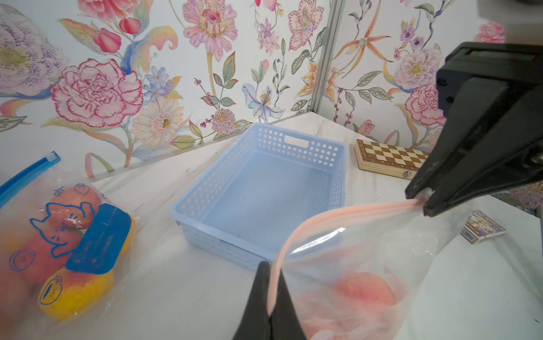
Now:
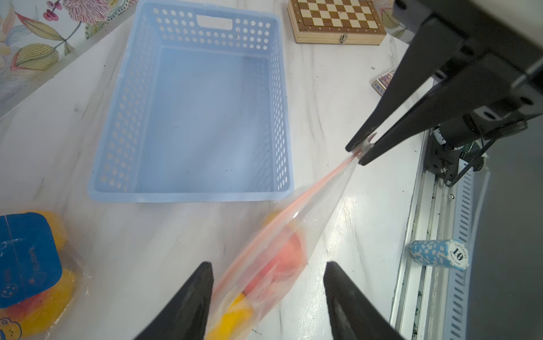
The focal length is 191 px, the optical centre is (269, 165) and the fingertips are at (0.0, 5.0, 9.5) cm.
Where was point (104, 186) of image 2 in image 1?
[182, 210]
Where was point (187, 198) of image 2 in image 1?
[236, 241]
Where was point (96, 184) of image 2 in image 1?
[178, 206]
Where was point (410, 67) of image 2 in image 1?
[454, 114]
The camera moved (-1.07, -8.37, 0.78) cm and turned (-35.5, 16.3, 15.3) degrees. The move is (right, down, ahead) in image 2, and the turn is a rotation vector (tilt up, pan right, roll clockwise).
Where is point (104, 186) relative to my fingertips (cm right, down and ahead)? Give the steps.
In image 1: (182, 210)
Lens distortion: small
Without the rotation = (182, 210) rotated by (35.5, -16.3, -15.3) degrees = (104, 120)
Shift in y = 120 - 186 = -66 px
Pixels from centre = 120 - 165 = -45 px
Depth = (focal length * move down - pixels from centre * move ahead) / shift = (191 * (-8.37) - (-45) * 0.78) / (-66) = (-1598.67 - (-35.1)) / (-66) = -1563.57 / (-66) = 23.7 cm
Right of the camera ~ -20.5 cm
Down from the camera ~ 2.4 cm
From the fingertips = (right, down, depth) - fingertips = (-20.5, 2.4, 23.7) - (0.0, 5.0, 9.5) = (-20.5, -2.6, 14.2) cm
If I closed now, would that point be between the fingertips? no
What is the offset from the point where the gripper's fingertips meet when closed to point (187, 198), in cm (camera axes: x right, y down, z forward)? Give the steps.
In image 1: (236, 241)
Lens distortion: small
Without the rotation = (236, 241) rotated by (35.5, -16.3, -15.3) degrees = (185, 134)
Shift in y = 134 - 198 = -64 px
Pixels from centre = 134 - 165 = -31 px
Depth = (focal length * move down - pixels from centre * move ahead) / shift = (191 * (-8.37) - (-31) * 0.78) / (-64) = (-1598.67 - (-24.18)) / (-64) = -1574.49 / (-64) = 24.6 cm
Right of the camera ~ -10.6 cm
Down from the camera ~ 4.0 cm
From the fingertips = (right, down, depth) - fingertips = (-10.6, 4.0, 24.6) - (0.0, 5.0, 9.5) = (-10.6, -1.0, 15.1) cm
If I closed now, would that point be between the fingertips? no
